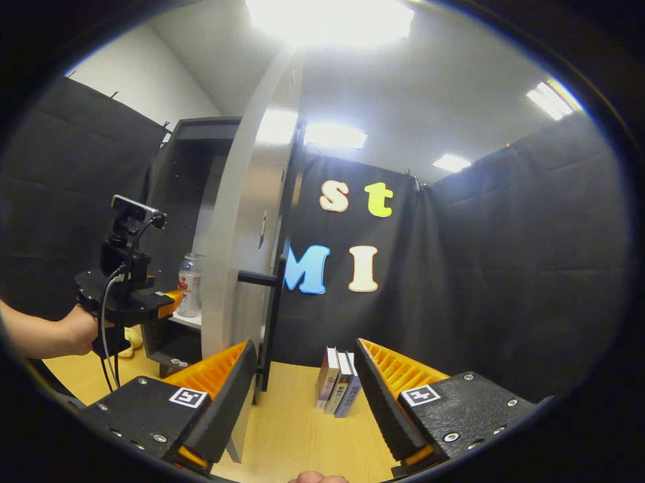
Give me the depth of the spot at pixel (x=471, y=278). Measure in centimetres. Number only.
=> 78.6
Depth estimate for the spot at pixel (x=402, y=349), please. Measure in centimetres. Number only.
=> 91.9
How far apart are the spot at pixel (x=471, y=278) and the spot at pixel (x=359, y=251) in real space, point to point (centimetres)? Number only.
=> 63.9
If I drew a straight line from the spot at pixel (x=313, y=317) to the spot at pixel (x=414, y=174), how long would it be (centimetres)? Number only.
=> 145.4
